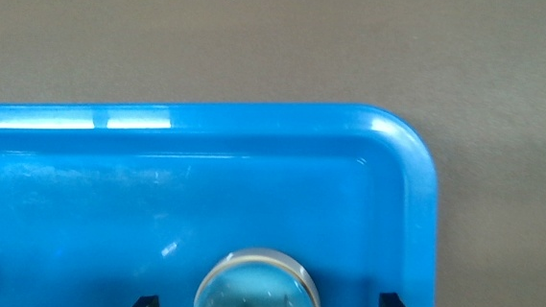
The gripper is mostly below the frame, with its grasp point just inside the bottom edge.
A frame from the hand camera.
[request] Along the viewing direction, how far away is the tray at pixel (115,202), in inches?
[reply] 7.9 inches
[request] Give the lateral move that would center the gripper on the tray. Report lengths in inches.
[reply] 3.4 inches to the left
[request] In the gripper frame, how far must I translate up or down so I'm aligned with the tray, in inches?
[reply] 1.4 inches up
